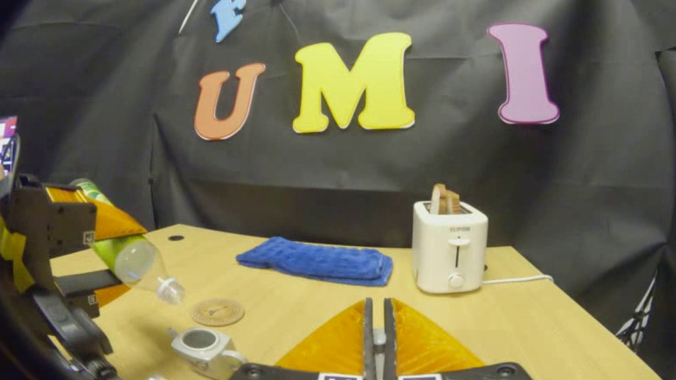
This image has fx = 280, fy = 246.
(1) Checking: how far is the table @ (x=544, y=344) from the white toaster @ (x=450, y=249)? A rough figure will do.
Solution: About 24 cm
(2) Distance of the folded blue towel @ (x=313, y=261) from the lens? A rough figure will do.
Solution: About 63 cm
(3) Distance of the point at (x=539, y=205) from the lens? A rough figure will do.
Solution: About 54 cm
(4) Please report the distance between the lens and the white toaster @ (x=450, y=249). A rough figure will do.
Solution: About 43 cm
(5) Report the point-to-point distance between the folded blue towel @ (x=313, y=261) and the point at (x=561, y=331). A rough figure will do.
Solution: About 53 cm
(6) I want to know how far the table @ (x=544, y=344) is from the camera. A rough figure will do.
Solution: About 24 cm
